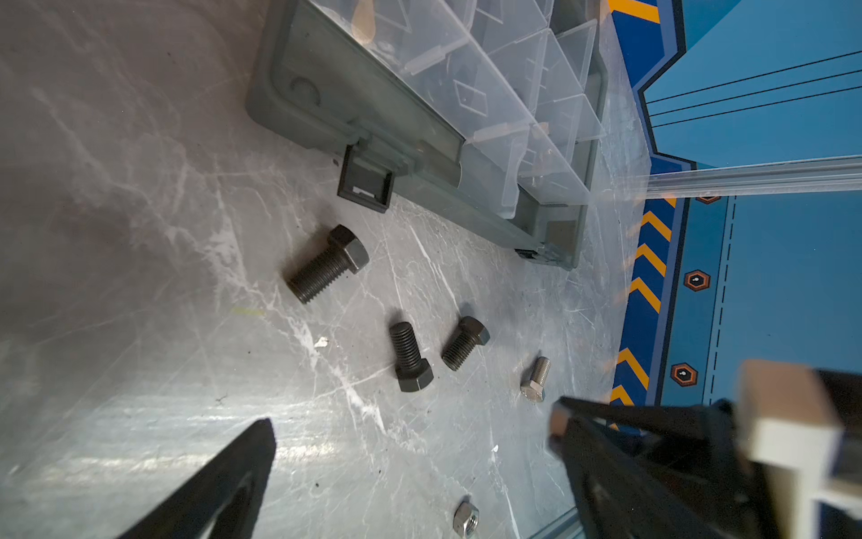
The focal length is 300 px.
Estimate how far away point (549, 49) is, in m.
0.217
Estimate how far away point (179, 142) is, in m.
0.122
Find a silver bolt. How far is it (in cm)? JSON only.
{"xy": [534, 386], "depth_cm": 33.9}
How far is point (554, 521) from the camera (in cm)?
47.3
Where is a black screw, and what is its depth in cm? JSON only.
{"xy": [345, 255], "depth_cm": 15.3}
